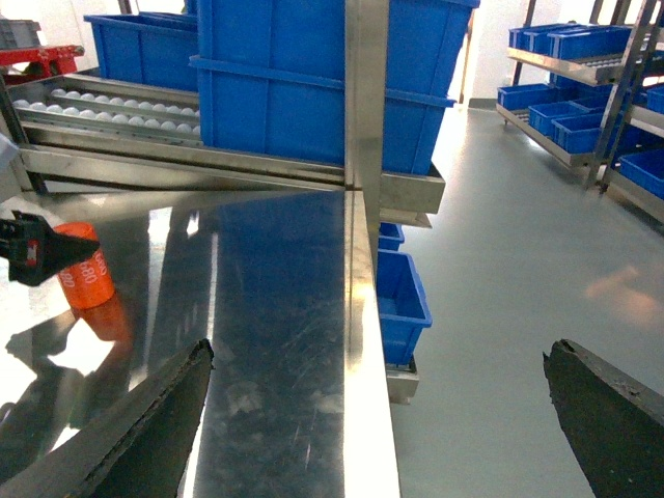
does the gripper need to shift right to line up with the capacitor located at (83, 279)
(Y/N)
N.

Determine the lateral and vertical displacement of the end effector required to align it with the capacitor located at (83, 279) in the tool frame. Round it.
11 inches to the left, 7 inches down.

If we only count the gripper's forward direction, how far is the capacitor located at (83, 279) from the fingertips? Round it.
11 inches.

